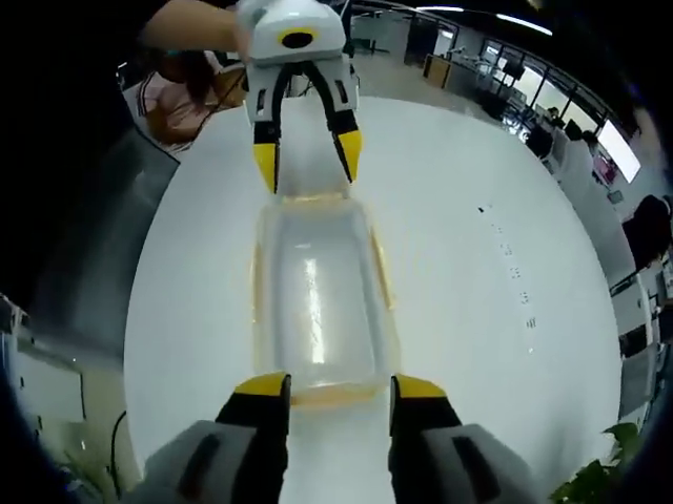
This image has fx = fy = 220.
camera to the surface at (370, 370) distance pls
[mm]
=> 217 millimeters.
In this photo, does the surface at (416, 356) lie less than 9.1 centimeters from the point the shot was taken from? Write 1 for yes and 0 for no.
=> 0
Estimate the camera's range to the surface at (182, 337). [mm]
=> 214 millimeters.
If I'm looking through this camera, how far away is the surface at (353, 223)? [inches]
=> 11.8 inches.
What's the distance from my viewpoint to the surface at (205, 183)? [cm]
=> 33.1 centimeters.
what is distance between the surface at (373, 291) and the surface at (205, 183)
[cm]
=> 34.6 centimeters.
